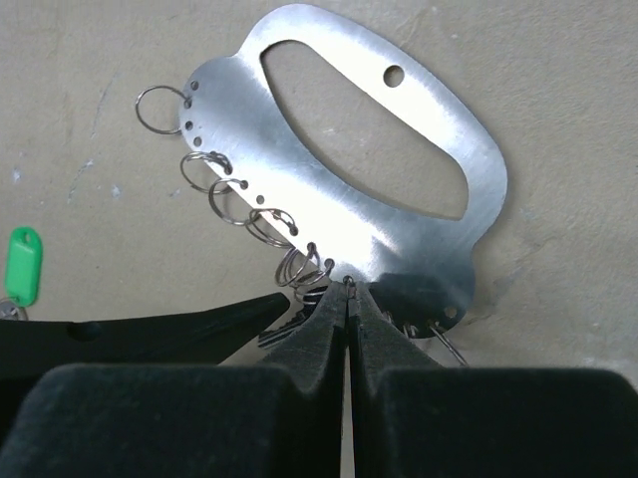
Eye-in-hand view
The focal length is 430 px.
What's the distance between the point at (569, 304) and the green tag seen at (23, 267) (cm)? 28.0
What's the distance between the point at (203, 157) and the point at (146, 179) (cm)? 3.8
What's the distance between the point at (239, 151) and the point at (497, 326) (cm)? 12.9
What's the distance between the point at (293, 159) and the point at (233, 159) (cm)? 2.9
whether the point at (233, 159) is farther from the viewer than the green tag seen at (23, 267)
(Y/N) N.
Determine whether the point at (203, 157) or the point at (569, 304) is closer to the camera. point at (569, 304)
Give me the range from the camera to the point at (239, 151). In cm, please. 19.1
